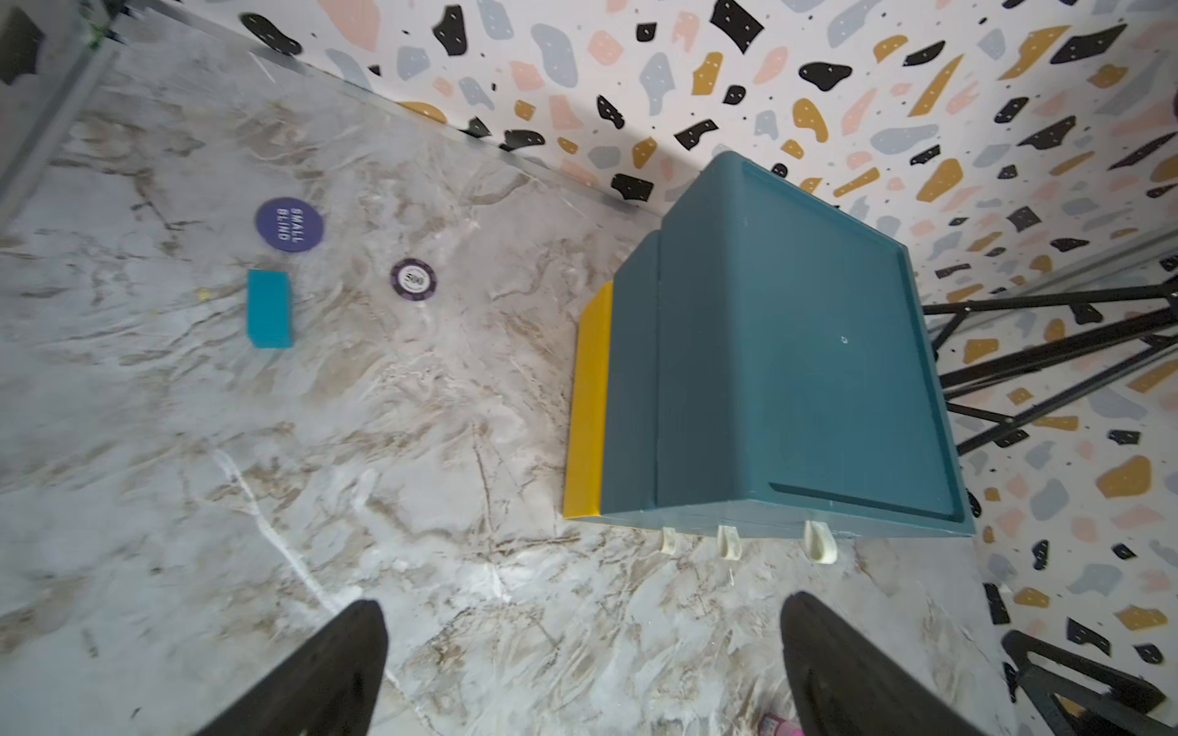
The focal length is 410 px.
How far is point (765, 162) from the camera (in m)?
0.495
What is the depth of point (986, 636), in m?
0.575
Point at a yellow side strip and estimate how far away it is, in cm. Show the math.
Location: (591, 379)
Edge pixels: (581, 516), (595, 297)
Apparent size = sqrt((595 - 581)**2 + (516 - 297)**2) = 219 px
Physical size ~ 18.9 cm
Depth = focal length * physical size / apparent size = 410 * 18.9 / 219 = 35.4 cm
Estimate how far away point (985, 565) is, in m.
0.661
